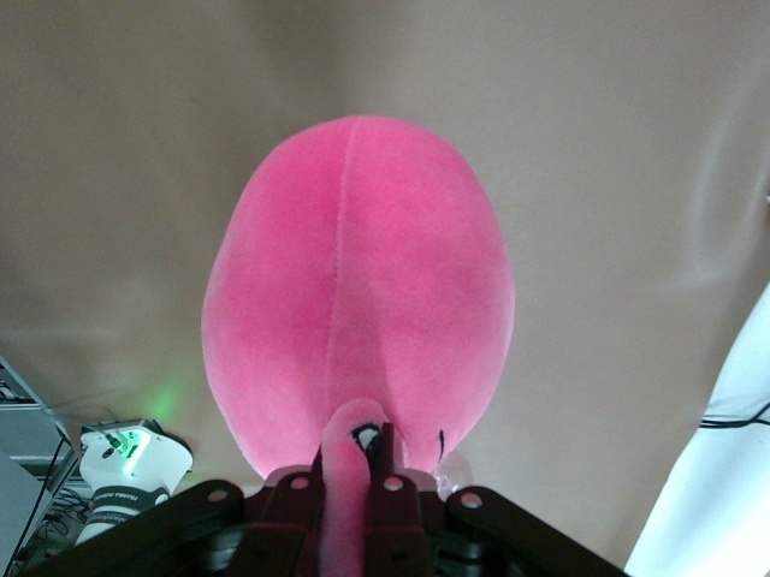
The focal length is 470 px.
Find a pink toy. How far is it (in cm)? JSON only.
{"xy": [359, 303], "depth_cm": 15.9}
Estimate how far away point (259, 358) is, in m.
0.163
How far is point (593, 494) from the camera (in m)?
0.958
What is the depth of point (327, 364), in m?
0.156
